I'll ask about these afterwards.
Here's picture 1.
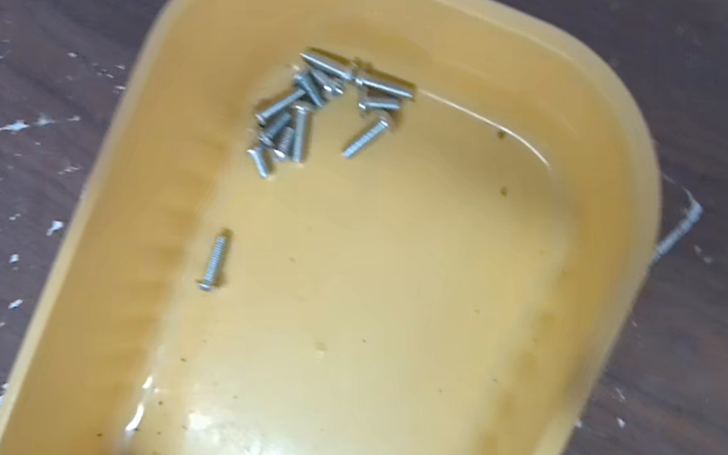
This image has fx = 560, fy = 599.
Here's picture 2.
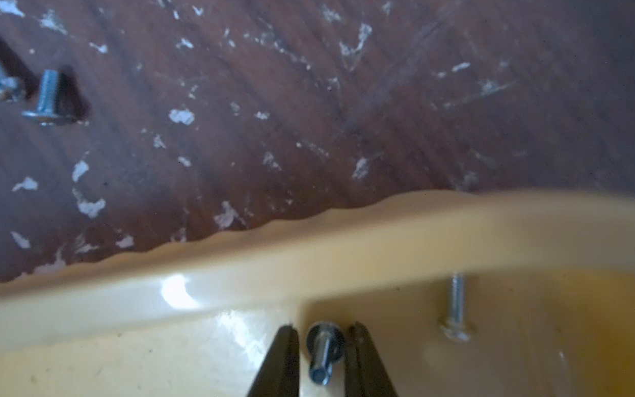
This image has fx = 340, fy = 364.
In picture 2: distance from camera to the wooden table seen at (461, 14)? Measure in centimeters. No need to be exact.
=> roughly 9 cm
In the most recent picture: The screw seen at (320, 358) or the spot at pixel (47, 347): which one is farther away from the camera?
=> the spot at pixel (47, 347)
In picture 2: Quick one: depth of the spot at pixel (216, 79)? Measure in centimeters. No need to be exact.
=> roughly 10 cm
